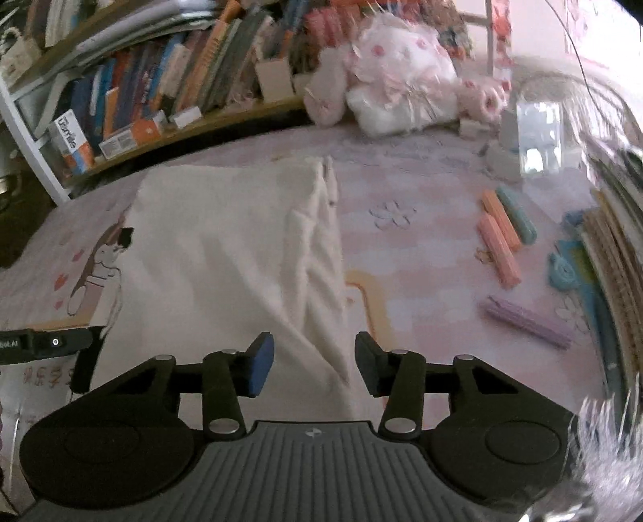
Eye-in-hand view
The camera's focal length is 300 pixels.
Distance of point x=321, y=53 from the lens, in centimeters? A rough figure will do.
About 37 cm
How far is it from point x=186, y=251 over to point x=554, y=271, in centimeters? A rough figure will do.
About 32 cm
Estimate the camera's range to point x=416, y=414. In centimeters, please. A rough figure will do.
About 6 cm
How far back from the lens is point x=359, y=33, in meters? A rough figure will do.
About 0.31 m
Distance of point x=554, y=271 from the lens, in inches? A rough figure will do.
About 7 in
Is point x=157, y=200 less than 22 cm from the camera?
No
